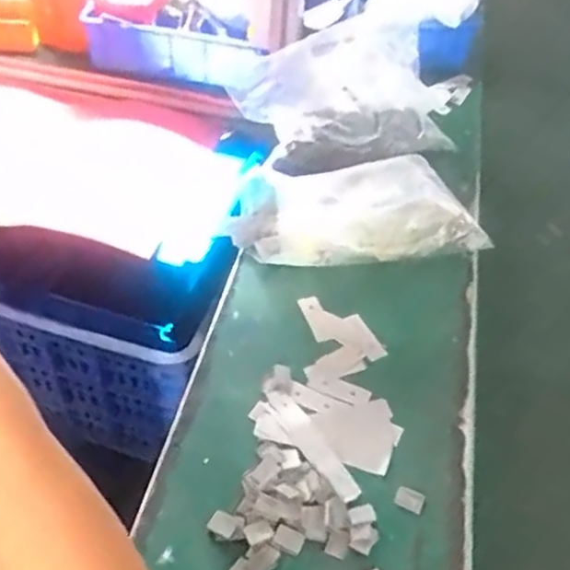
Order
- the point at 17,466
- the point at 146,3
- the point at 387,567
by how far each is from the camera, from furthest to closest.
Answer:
the point at 146,3 → the point at 387,567 → the point at 17,466

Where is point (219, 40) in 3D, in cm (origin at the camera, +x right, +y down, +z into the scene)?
(-9.9, -37.2, 102.4)

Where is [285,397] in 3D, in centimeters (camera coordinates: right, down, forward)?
(0.0, 11.1, 67.2)

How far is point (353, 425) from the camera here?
66.7 centimetres

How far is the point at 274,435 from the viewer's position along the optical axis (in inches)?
25.58

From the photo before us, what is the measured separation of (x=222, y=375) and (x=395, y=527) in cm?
22.6

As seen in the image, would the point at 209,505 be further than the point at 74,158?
No

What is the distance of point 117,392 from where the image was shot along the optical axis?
97.2 cm

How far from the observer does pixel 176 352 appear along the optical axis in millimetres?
897

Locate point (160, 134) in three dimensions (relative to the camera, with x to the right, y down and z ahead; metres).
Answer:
(-0.199, -0.240, 1.081)

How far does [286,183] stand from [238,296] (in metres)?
0.153

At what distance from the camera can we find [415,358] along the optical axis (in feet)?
2.350

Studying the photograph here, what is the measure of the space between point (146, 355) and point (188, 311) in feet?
0.273

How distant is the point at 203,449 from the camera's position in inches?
25.10

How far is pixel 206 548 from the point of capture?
575 millimetres

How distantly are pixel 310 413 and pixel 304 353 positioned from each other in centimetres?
7.2

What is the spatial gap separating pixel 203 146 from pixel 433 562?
2.315 feet

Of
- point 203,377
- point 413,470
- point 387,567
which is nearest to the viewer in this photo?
point 387,567

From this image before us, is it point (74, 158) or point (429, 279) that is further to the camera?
point (74, 158)

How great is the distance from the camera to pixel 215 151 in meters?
1.073

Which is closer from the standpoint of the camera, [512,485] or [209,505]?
[209,505]

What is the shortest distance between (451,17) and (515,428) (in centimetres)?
63.5

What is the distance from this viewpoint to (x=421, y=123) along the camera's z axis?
954 millimetres
